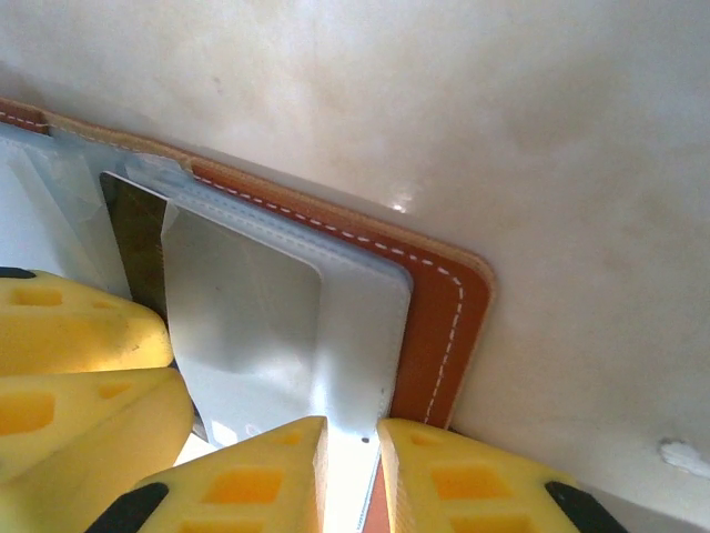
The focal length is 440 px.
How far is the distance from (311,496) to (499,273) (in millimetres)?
44

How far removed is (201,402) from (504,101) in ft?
0.355

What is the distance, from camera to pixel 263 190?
7.7 centimetres

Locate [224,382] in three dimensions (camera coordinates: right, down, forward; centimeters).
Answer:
(-3.3, 2.8, 10.9)

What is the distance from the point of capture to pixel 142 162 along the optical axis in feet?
0.293

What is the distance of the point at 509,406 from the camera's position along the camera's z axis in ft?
0.250

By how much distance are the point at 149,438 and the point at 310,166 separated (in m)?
0.059

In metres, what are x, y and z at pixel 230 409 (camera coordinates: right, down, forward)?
(-0.033, 0.037, 0.116)

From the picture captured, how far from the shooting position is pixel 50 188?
0.109m

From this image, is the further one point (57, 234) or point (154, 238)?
point (57, 234)

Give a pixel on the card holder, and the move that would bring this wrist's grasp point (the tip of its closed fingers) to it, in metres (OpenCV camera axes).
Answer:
(438, 333), offset (0.013, -0.025, -0.022)

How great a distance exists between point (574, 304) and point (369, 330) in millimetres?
32

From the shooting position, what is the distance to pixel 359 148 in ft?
0.212

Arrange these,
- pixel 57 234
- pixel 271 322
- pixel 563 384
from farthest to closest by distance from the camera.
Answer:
pixel 57 234 → pixel 271 322 → pixel 563 384

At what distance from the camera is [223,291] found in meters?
0.091

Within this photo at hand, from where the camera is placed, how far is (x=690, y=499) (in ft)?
0.221

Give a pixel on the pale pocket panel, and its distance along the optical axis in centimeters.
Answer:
(288, 322), 8.6 centimeters

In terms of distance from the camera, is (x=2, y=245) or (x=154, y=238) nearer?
(x=154, y=238)

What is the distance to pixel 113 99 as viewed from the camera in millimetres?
87
